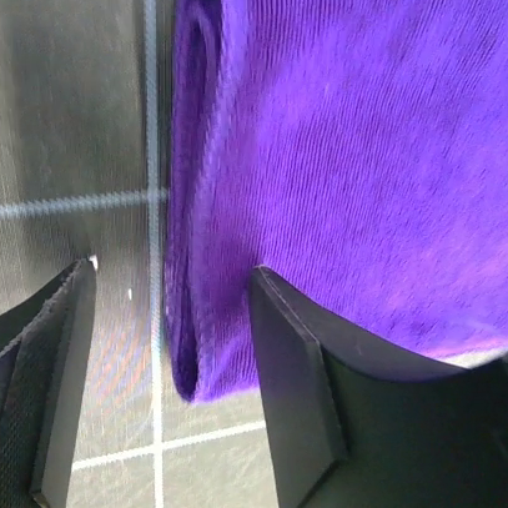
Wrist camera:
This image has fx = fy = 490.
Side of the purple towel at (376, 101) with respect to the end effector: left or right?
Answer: Right.
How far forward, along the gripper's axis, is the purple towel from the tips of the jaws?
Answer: 0.034 metres.
